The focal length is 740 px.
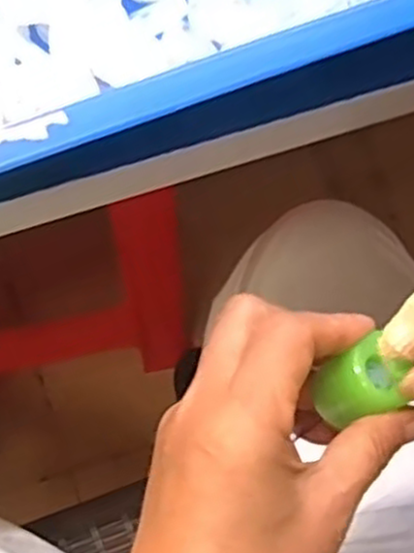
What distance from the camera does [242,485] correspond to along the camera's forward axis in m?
0.230

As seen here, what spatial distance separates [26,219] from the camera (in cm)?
30.7

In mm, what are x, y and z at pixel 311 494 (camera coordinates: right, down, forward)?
(35, 74, 249)

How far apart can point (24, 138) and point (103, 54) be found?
0.068 metres

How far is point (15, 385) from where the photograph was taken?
3.270 feet

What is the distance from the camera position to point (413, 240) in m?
1.381

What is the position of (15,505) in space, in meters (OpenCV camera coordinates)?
(-0.247, 0.295, 0.907)

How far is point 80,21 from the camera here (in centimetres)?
29.6

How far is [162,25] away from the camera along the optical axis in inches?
11.84

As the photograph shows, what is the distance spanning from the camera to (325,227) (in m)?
0.590

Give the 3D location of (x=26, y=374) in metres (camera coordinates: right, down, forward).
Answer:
(-0.251, 0.135, 1.006)

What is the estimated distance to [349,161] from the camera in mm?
1169

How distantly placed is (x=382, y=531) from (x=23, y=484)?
0.627 metres

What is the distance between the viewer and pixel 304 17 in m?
0.303
